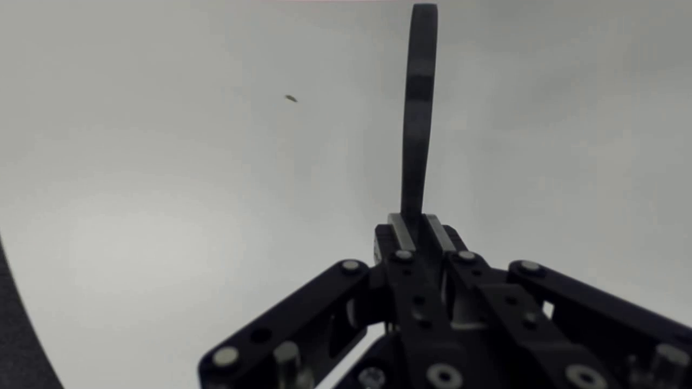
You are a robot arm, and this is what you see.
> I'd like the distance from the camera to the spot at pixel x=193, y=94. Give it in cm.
23.8 cm
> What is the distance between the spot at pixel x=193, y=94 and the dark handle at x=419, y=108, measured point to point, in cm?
15.7 cm
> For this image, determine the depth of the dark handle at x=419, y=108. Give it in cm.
14.9 cm
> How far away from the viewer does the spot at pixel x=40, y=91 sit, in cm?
25.6 cm
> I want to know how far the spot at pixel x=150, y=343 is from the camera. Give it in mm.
327 mm
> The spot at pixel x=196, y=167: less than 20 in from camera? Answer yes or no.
yes
